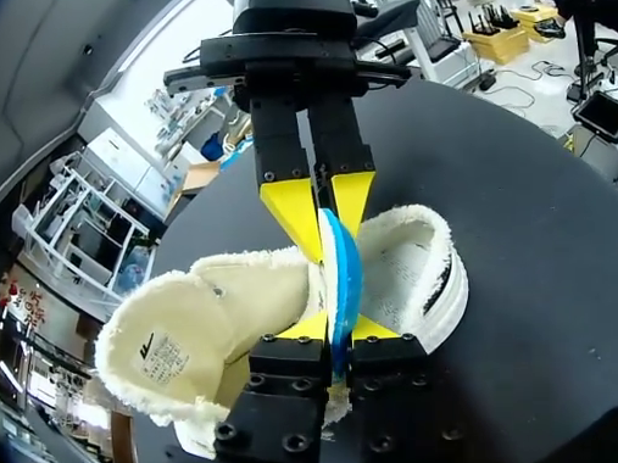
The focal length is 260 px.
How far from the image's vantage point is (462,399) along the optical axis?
0.321ft

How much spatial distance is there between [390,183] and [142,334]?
217 mm

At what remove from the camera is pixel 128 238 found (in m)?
2.742

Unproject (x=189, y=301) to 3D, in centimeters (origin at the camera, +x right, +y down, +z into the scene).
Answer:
(-6.3, 3.6, 12.0)

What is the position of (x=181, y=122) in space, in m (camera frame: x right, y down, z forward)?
(-2.310, -1.859, 3.854)

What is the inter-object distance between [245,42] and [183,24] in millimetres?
4945

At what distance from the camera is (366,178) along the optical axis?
0.381 feet

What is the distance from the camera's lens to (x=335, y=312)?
0.300 feet

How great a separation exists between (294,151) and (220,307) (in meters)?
0.094

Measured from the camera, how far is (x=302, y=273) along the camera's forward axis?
5.68 inches

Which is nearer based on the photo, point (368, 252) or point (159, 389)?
point (159, 389)

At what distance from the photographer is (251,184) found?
41.0 centimetres

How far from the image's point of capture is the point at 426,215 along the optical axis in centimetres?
12.3

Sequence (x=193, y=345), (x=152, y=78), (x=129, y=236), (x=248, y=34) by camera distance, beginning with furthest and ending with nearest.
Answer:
(x=152, y=78) > (x=129, y=236) > (x=193, y=345) > (x=248, y=34)

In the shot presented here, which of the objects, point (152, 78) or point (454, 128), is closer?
point (454, 128)

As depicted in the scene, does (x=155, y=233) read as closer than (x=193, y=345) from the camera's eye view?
No

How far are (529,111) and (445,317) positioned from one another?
61.15 inches

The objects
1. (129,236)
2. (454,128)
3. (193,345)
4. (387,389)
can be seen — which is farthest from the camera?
(129,236)

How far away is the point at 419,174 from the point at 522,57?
2155 mm

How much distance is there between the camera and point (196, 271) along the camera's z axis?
0.406 ft

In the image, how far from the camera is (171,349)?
0.374ft

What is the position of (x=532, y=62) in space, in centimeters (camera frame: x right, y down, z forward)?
(158.3, -123.5, 102.0)

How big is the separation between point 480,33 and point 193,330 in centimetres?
229.8
